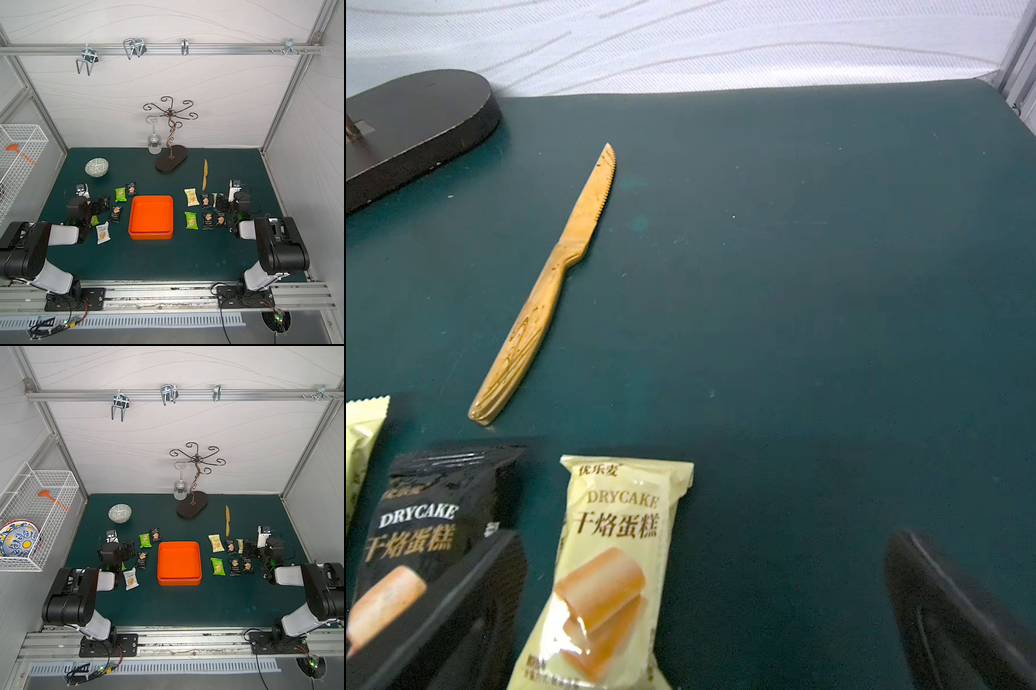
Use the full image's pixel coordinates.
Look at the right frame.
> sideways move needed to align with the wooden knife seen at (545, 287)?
left by 3.6 in
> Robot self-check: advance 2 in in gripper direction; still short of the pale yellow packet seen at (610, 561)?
no
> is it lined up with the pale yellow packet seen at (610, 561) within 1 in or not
no
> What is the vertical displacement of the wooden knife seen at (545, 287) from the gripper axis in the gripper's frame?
up by 0.4 in
